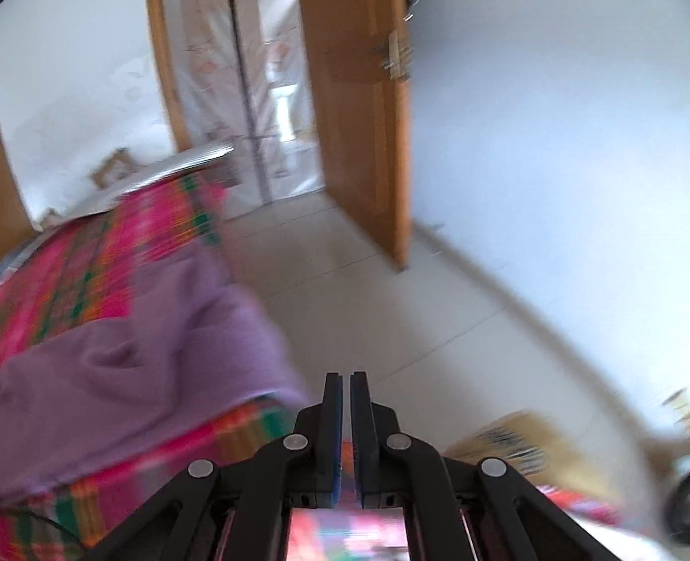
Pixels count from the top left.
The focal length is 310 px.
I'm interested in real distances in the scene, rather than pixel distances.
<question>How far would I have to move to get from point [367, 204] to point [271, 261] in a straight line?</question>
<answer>0.56 m</answer>
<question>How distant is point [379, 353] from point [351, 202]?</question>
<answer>0.94 m</answer>
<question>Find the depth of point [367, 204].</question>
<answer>1.49 m</answer>
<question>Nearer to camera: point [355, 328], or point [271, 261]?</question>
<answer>Point [355, 328]</answer>
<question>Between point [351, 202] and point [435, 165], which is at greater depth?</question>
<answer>Point [351, 202]</answer>
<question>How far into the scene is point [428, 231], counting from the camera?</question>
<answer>1.49 m</answer>
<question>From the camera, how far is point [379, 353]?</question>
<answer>1.05 m</answer>
